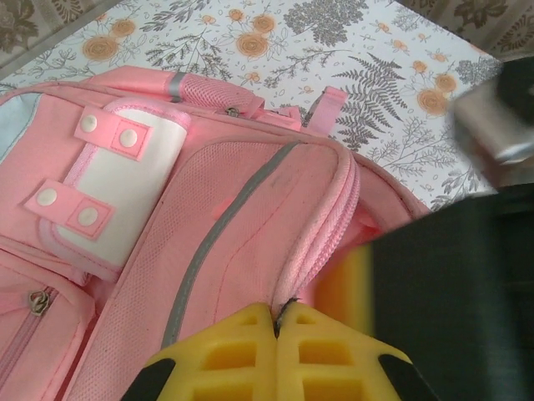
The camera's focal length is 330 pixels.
How far away does the pink buckle at 60,204 sit from the point where this was shot?
A. 65.9 cm
B. 38.5 cm
C. 22.5 cm
C
Estimate the pink buckle at 60,204's real width, not how big it looks in the image.
A. 2.6 cm
B. 1.5 cm
C. 0.9 cm
A
camera to the backpack at 106,212 distance pls
A. 22.1 cm
B. 14.4 cm
A
